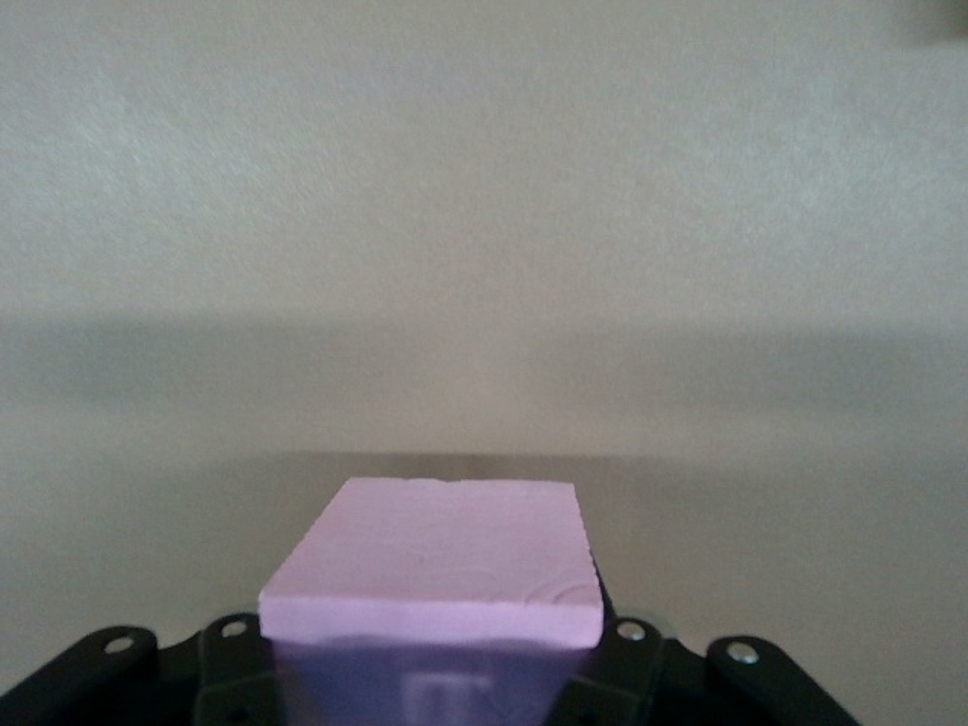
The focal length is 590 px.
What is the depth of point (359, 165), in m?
0.20
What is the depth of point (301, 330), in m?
0.21
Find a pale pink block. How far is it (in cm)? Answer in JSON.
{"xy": [409, 560], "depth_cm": 11.7}
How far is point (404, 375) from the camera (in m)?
0.21
